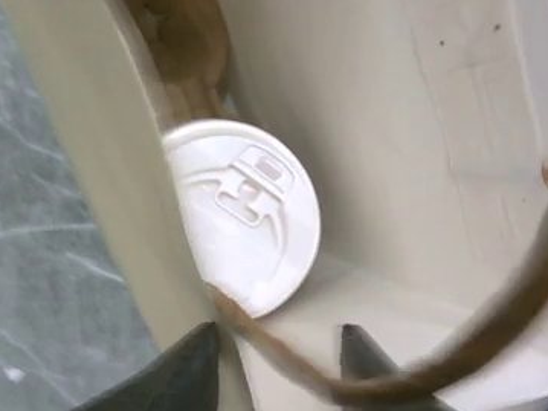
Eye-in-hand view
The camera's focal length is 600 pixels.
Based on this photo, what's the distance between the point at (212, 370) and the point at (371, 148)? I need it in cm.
Approx. 13.6 cm
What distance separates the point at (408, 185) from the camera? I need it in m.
Approx. 0.229 m
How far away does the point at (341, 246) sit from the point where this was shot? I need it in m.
Approx. 0.308 m
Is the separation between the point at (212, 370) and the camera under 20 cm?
Yes
